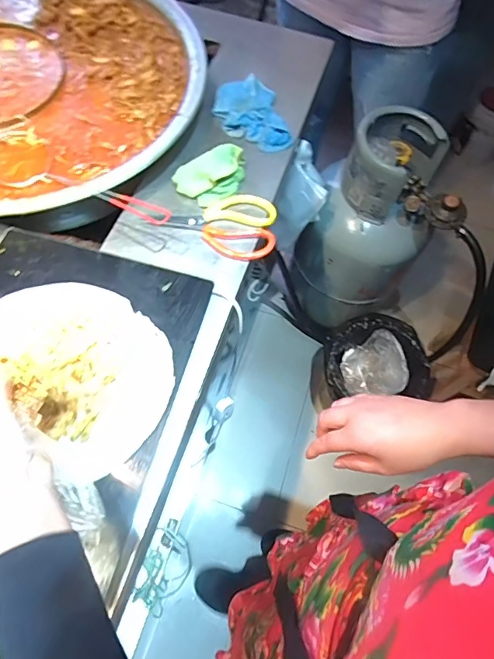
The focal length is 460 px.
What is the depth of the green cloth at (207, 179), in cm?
68.1
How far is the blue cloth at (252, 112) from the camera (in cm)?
74.5
